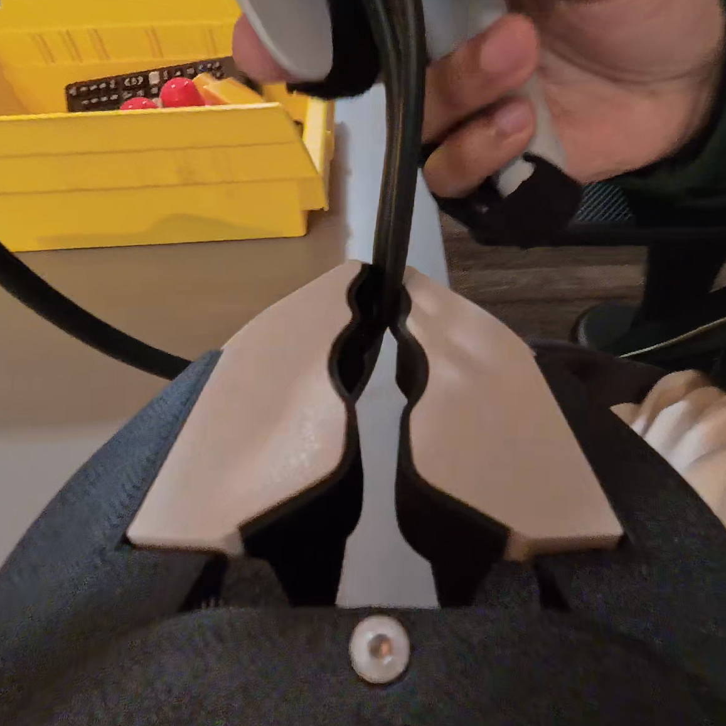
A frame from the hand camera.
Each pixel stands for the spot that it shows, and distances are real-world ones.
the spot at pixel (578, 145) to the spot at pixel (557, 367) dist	12.2 centimeters.
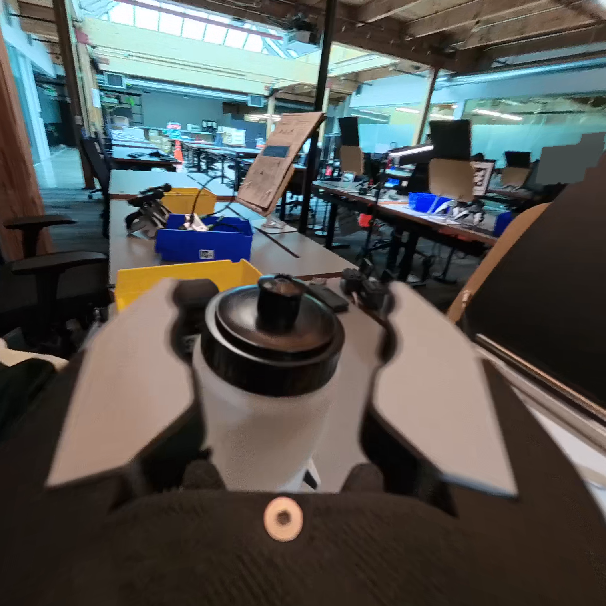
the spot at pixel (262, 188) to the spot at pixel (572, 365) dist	121.7 centimeters.
